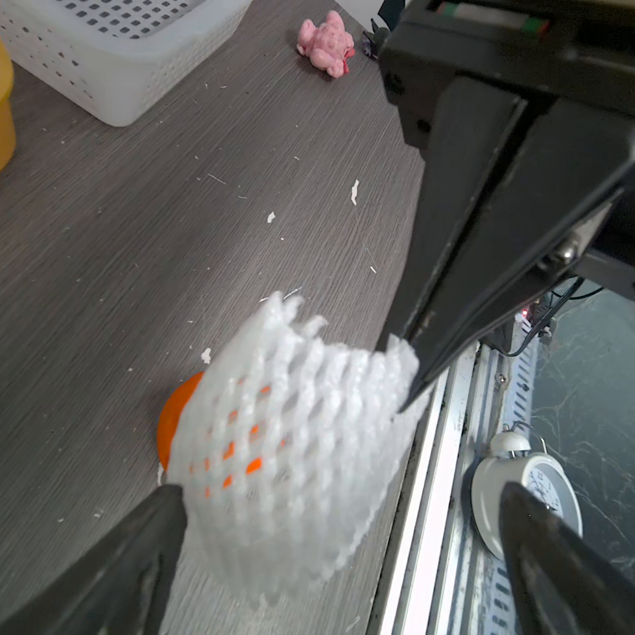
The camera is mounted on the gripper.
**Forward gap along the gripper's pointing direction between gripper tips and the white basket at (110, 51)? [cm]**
Looks like 17.3 centimetres.

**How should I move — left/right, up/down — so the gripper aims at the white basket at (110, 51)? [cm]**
12.4 centimetres to the left and 11.7 centimetres up in the tool frame.

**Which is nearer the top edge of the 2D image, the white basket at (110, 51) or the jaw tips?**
The white basket at (110, 51) is nearer the top of the 2D image than the jaw tips.

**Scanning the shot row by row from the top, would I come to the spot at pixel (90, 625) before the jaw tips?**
No.

